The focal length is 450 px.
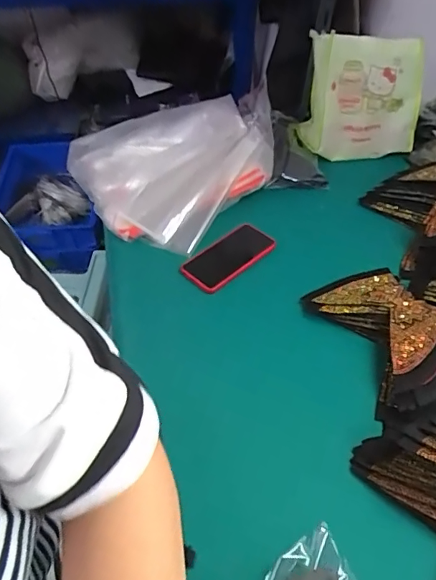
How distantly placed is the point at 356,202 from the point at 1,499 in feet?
2.677

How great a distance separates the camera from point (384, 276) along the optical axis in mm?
706

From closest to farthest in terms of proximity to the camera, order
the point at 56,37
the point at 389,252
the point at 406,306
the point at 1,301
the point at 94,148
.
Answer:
the point at 1,301 → the point at 406,306 → the point at 389,252 → the point at 94,148 → the point at 56,37

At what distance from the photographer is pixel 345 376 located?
64.0 cm

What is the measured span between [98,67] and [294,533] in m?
2.045

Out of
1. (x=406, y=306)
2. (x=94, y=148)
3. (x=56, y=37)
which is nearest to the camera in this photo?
(x=406, y=306)

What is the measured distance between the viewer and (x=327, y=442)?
1.915ft

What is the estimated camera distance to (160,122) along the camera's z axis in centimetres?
97.1

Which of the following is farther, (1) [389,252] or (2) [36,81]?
(2) [36,81]

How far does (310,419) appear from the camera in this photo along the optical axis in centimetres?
62.1

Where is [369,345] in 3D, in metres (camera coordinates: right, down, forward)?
(0.220, 0.081, 0.659)

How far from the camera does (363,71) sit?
0.912 m

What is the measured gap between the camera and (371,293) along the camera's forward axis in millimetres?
681

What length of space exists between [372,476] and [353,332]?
21.6cm

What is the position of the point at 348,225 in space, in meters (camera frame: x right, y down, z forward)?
(0.253, -0.125, 0.882)

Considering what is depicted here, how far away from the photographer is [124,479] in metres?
0.262

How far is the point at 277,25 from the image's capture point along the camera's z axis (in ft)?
6.002

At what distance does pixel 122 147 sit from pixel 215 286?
0.368 meters

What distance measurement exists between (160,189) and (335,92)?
0.410 metres

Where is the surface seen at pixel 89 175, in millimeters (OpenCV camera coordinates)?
(-255, -230, 906)

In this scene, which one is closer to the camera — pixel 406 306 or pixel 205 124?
pixel 406 306

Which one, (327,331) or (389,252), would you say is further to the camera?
(389,252)

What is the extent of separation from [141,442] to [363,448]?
0.371 m
